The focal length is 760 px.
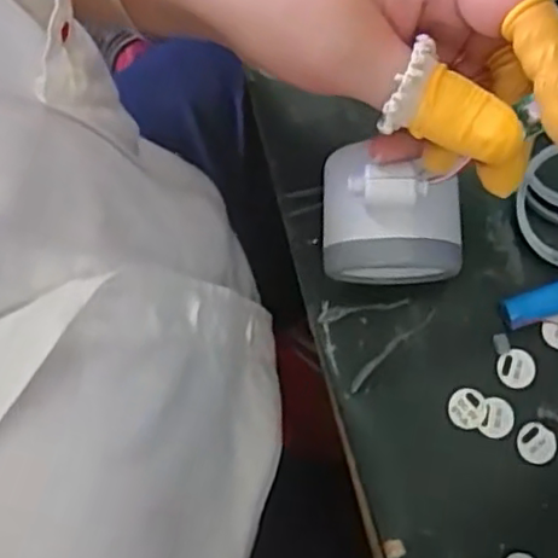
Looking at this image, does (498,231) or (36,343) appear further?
(498,231)

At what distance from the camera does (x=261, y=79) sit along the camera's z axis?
0.36 m

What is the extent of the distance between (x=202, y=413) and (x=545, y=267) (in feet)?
0.54

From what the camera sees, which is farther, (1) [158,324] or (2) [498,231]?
(2) [498,231]

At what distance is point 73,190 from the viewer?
0.753 ft

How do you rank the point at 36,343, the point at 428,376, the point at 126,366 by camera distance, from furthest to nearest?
the point at 428,376 > the point at 126,366 > the point at 36,343

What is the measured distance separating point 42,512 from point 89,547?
0.058ft

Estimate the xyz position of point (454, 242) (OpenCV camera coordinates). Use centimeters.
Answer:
(7.1, -1.5, 30.0)

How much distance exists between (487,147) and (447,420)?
0.15 meters

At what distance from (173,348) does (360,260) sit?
83mm

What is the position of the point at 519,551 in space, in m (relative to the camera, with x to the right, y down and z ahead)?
(0.101, 0.111, 0.324)

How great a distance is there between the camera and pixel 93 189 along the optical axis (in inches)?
9.38

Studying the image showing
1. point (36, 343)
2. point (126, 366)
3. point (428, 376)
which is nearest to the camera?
point (36, 343)

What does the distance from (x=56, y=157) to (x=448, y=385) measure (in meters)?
0.20

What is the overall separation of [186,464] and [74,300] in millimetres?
76

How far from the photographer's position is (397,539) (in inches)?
13.00

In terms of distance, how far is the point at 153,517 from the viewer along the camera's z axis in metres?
0.24

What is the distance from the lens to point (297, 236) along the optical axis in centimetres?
35.5

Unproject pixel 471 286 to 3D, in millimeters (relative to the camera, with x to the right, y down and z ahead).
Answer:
(89, 3, 345)

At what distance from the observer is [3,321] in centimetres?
21.0

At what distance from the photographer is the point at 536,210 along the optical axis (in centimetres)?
33.8

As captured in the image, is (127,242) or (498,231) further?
(498,231)

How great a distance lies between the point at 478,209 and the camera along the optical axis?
0.34 metres
